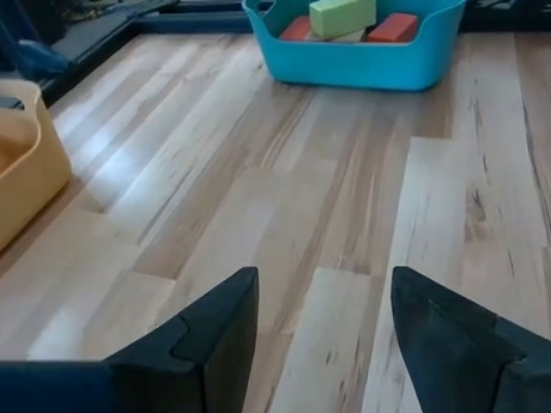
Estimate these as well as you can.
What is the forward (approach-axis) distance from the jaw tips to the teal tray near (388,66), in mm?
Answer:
274 mm
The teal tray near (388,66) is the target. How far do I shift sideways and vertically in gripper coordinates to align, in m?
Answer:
right by 0.074 m and up by 0.065 m
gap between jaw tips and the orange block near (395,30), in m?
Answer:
0.355 m
